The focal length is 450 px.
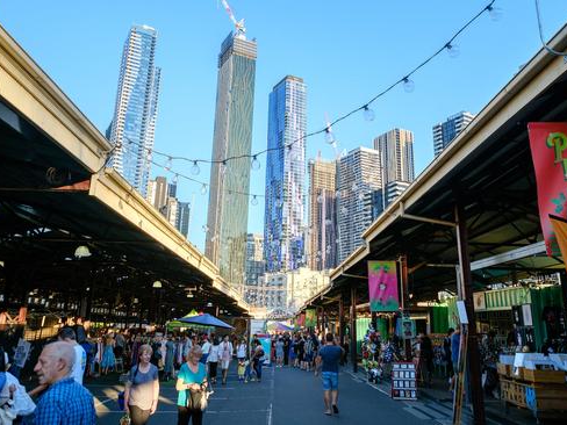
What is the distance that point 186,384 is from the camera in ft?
22.9

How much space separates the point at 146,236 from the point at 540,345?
13212 millimetres

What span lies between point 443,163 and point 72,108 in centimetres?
711

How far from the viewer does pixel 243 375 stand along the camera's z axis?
20.8m

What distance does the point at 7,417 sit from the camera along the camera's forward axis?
5.37 metres

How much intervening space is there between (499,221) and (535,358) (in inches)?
197

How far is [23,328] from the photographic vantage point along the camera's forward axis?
640 inches

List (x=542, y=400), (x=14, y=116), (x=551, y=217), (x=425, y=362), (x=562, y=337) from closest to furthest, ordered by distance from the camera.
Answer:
(x=551, y=217) < (x=14, y=116) < (x=542, y=400) < (x=562, y=337) < (x=425, y=362)

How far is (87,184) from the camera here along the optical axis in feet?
29.1

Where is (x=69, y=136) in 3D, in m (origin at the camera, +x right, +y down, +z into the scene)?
(-3.56, -1.26, 7.47)

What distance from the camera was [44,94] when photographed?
6658mm

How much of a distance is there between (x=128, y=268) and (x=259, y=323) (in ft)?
39.9

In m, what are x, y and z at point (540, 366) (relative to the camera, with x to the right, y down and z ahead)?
(5.79, 3.47, 9.96)

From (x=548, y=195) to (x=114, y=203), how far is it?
8.64 meters

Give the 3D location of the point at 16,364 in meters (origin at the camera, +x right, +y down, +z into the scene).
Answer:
(-8.41, 4.79, 14.22)

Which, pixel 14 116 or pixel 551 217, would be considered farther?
pixel 14 116

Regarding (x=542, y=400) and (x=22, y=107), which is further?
(x=542, y=400)

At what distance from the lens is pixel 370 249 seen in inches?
714

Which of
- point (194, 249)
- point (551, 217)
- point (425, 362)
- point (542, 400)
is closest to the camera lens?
point (551, 217)

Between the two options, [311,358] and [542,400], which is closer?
[542,400]

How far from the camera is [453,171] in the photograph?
8924mm

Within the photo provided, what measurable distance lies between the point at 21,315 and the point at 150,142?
12.9 m

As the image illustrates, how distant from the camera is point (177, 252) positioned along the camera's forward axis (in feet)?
58.1
